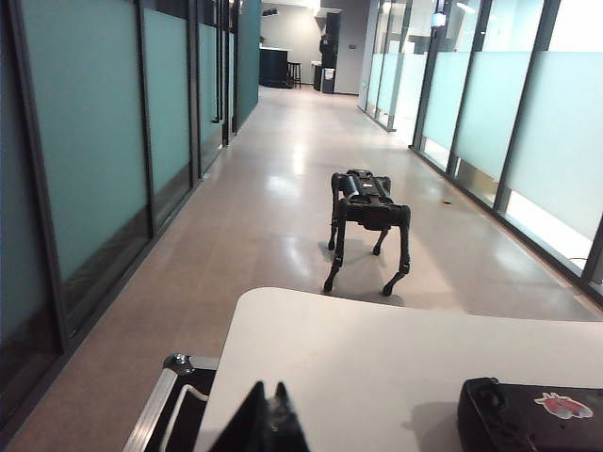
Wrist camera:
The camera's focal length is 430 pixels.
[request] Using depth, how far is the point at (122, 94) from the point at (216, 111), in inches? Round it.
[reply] I'd say 89 in.
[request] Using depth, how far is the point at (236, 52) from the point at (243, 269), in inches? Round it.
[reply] I'd say 132 in.
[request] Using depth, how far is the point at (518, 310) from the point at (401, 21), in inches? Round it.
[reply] I'd say 203 in.
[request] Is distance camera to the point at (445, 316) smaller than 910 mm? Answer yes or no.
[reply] yes
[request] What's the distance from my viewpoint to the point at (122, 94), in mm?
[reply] Roughly 1826 mm.
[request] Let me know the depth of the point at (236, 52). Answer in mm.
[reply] The point at (236, 52) sits about 4746 mm away.
